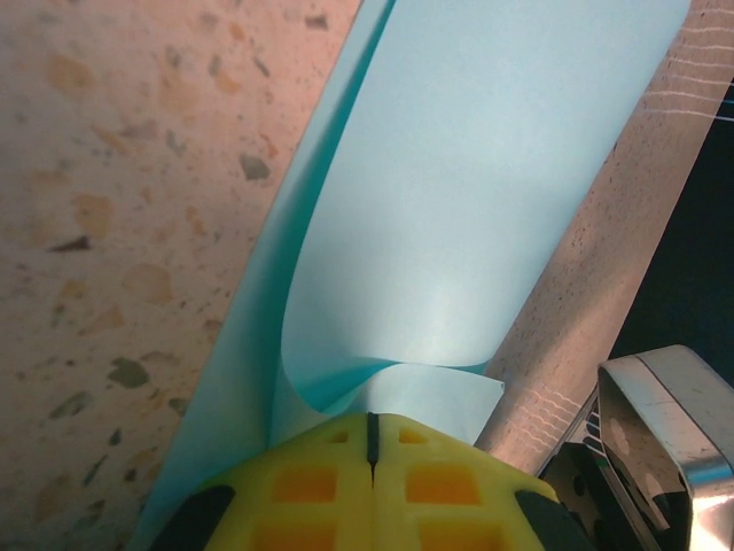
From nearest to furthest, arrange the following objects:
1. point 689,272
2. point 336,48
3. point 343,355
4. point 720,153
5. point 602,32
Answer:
1. point 336,48
2. point 343,355
3. point 602,32
4. point 720,153
5. point 689,272

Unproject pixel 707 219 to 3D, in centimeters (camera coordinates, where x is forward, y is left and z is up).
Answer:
(53.6, -41.3, 6.7)

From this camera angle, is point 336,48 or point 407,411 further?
point 407,411

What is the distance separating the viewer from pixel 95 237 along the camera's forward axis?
0.133ft

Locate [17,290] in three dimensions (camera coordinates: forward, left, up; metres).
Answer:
(0.037, 0.030, -0.001)

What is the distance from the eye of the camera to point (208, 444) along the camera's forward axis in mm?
62

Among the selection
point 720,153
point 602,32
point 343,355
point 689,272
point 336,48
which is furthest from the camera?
point 689,272

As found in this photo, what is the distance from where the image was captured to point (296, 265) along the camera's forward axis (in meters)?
0.063

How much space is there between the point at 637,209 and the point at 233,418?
0.298 m

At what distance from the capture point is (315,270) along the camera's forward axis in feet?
0.218

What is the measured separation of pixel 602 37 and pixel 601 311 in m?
0.277

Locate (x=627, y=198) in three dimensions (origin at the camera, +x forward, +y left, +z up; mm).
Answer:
(242, -143, 42)

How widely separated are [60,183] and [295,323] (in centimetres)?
3.8

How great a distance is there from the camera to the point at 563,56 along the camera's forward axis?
3.66 inches

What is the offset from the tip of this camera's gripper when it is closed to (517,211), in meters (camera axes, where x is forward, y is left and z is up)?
(0.015, -0.035, 0.049)

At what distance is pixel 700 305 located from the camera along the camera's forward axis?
556mm

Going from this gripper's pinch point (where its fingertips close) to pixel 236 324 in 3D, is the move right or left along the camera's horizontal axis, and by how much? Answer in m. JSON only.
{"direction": "left", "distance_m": 0.018}

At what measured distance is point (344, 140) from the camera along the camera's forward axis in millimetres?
60

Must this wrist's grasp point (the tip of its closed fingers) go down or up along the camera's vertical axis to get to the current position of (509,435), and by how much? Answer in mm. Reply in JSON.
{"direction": "down", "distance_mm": 51}

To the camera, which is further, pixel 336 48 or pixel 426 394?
pixel 426 394

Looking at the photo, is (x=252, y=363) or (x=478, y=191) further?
(x=478, y=191)

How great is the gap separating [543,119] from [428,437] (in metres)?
0.071

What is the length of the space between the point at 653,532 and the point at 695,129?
0.361m

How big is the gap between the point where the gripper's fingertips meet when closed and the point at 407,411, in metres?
0.016

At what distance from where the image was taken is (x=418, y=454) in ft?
0.237

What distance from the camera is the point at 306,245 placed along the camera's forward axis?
6.3cm

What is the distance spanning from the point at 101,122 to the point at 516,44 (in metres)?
0.070
